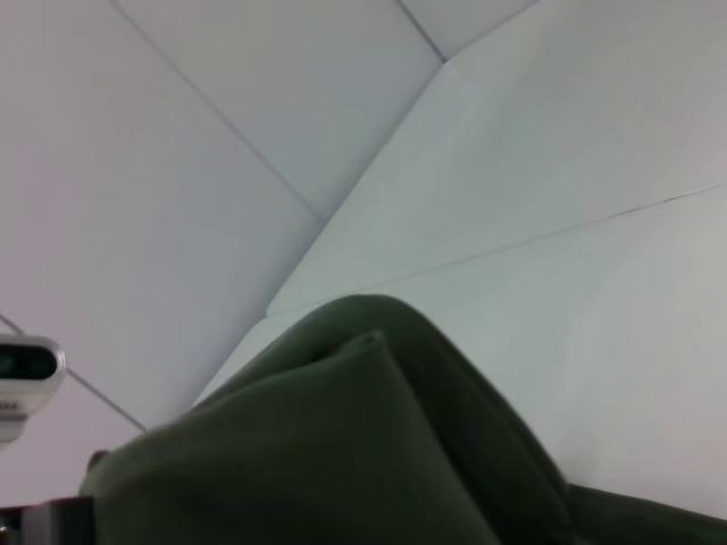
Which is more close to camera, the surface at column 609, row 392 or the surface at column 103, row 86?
surface at column 609, row 392
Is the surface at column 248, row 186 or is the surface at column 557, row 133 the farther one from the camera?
surface at column 248, row 186
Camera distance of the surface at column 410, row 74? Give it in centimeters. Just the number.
119.1
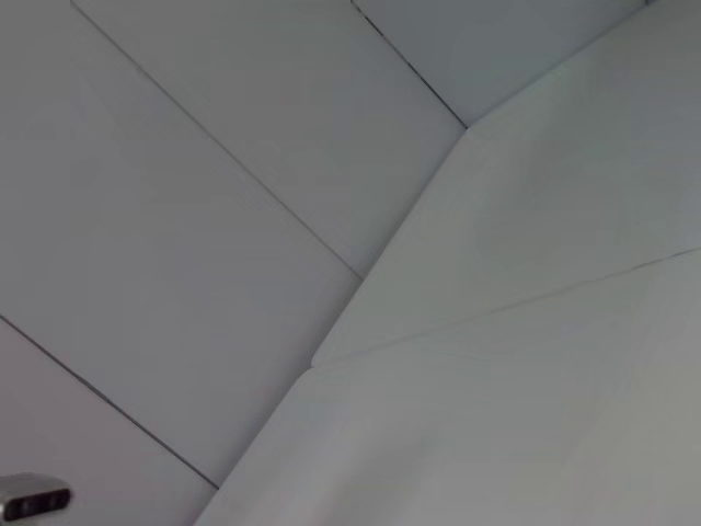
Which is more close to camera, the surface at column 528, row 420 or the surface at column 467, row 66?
surface at column 528, row 420
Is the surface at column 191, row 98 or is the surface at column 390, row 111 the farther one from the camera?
surface at column 390, row 111
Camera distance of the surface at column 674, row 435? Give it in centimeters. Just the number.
35.2
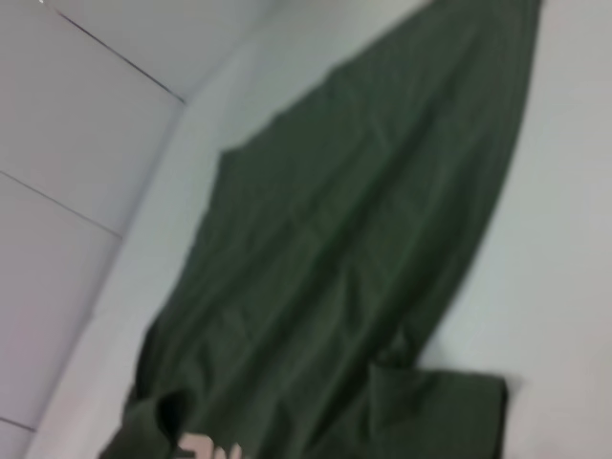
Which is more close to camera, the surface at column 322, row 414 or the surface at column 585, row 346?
surface at column 585, row 346
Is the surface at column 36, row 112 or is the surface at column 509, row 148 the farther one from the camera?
surface at column 36, row 112
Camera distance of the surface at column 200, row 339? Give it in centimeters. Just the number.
59.5
